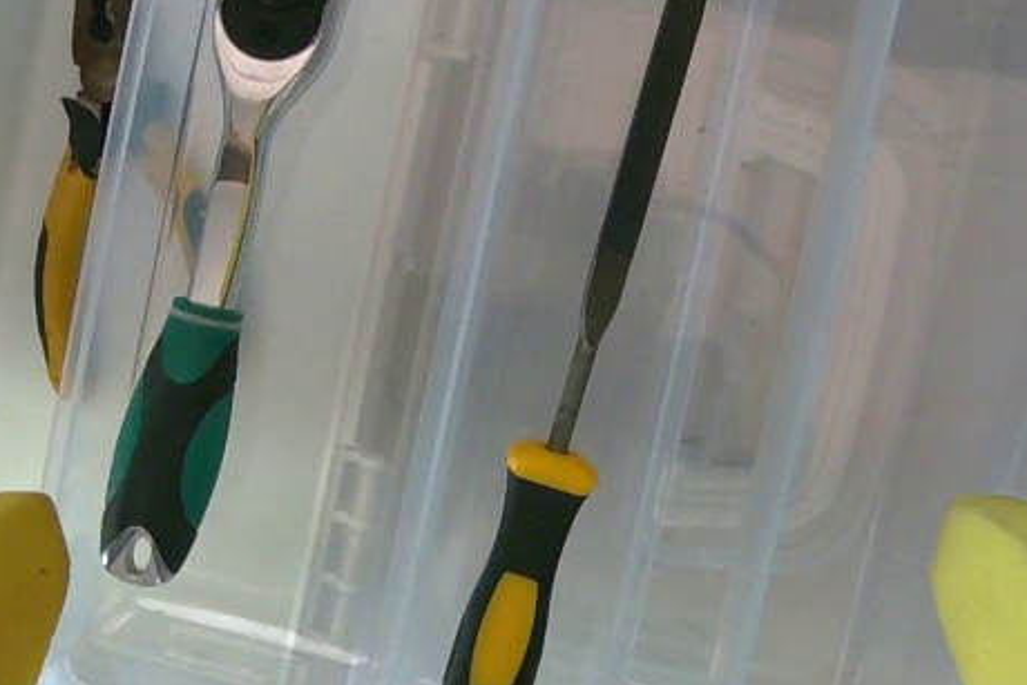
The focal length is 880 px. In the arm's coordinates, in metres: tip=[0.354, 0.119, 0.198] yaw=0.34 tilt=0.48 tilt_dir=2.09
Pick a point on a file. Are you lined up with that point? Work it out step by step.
File: at (603, 271)
Spot straight below the gripper: (549, 334)
Gap right in the picture ≈ 0.013 m
Gap up in the picture ≈ 0.026 m
Picture right, in the arm's axes = (cos(yaw), sin(yaw)) = (cos(0.34), sin(0.34)) = (0.943, 0.333)
Picture up, in the arm's axes = (-sin(yaw), cos(yaw)) = (-0.333, 0.943)
Move = gap right * picture right + gap up * picture up = 0.013 * (0.943, 0.333) + 0.026 * (-0.333, 0.943) = (0.004, 0.029) m
Target = tip + move = (0.354, 0.119) + (0.004, 0.029) = (0.358, 0.148) m
Distance to move = sqrt(0.004^2 + 0.029^2) = 0.029 m
Lined up (within 0.02 m)? 0.029 >= 0.02, so no
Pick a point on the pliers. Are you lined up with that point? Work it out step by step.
Pliers: at (63, 248)
Spot straight below the gripper: (549, 334)
Gap right in the picture ≈ -0.157 m
Gap up in the picture ≈ 0.027 m
Picture right, in the arm's axes = (cos(yaw), sin(yaw)) = (cos(0.34), sin(0.34)) = (0.943, 0.333)
Picture up, in the arm's axes = (-sin(yaw), cos(yaw)) = (-0.333, 0.943)
Move = gap right * picture right + gap up * picture up = -0.157 * (0.943, 0.333) + 0.027 * (-0.333, 0.943) = (-0.157, -0.027) m
Target = tip + move = (0.354, 0.119) + (-0.157, -0.027) = (0.197, 0.092) m
Distance to move = sqrt((-0.157)^2 + (-0.027)^2) = 0.159 m
Lined up (within 0.02 m)? 0.159 >= 0.02, so no
